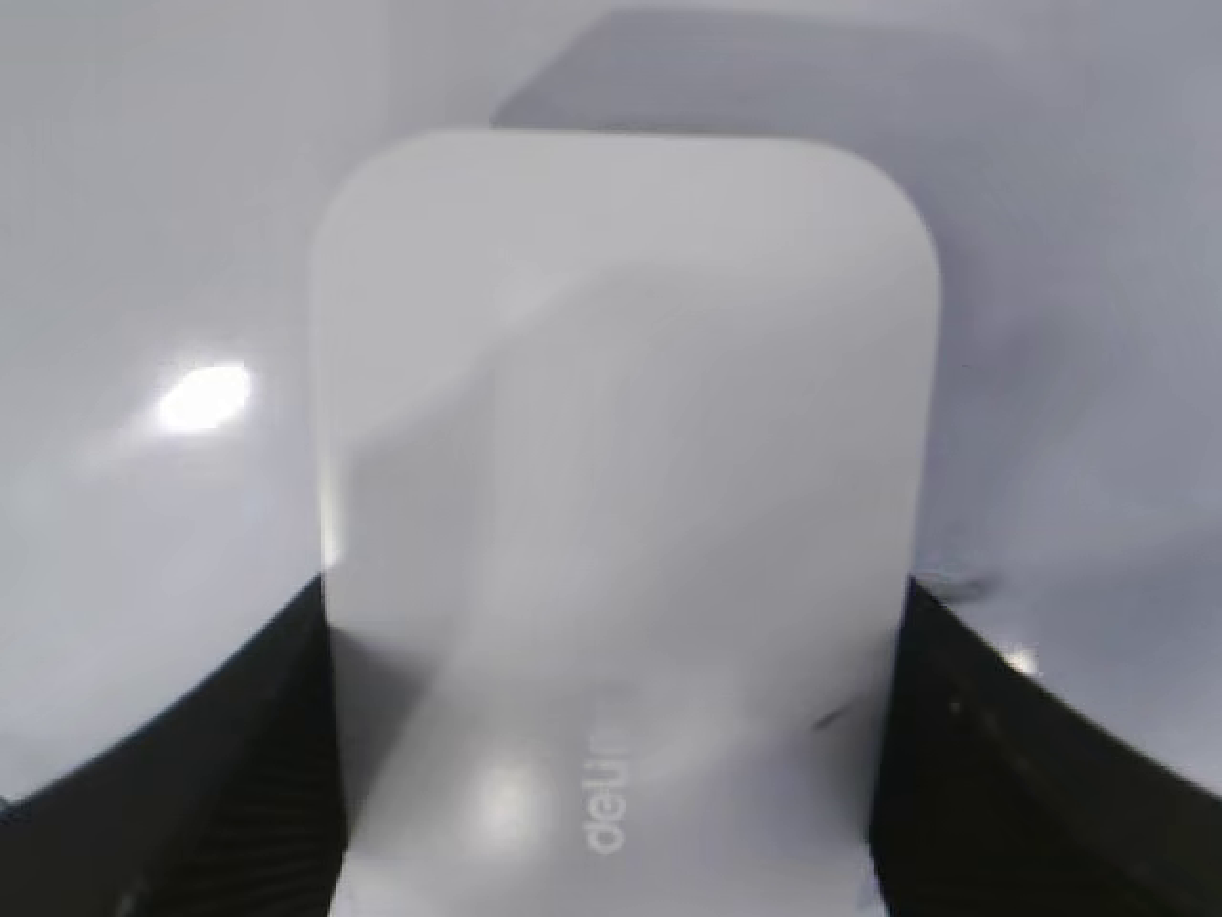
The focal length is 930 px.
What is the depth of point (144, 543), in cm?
15.2
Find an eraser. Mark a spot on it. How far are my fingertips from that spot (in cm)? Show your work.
Where the fingertips would meet: pixel (606, 619), depth: about 12.1 cm
Eraser: pixel (623, 478), depth: about 10.2 cm
Forward = object depth - fingertip depth = 10.2 - 12.1 = -1.9 cm
Right of the fingertips: about 0.2 cm
Down from the fingertips: about -1.9 cm
Total distance = sqrt(forward^2 + right^2 + down^2) = sqrt((-1.9)^2 + 0.2^2 + (-1.9)^2) = 2.7 cm
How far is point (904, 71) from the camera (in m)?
0.112
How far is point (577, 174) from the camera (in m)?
0.096
